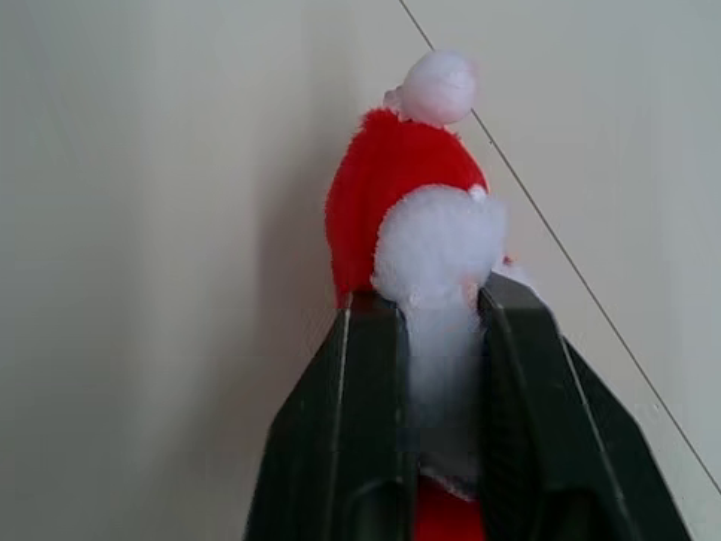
Depth order question: does point (152, 224) come after point (408, 221) going away from the camera?
Yep.

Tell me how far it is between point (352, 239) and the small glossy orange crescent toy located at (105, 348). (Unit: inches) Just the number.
Small glossy orange crescent toy not found.

